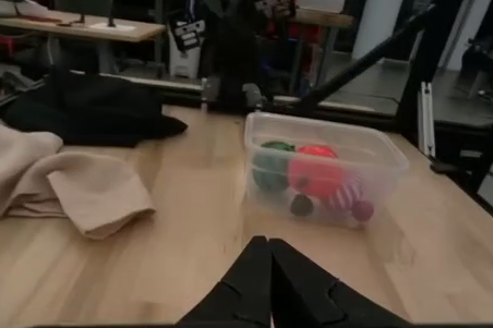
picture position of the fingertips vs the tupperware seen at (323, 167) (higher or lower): Lower.
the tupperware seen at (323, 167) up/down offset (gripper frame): 3.9 cm down.
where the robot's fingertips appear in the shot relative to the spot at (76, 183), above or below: Below.
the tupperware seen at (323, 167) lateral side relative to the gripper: Right.
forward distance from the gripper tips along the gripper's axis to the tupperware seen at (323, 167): 25.2 cm.
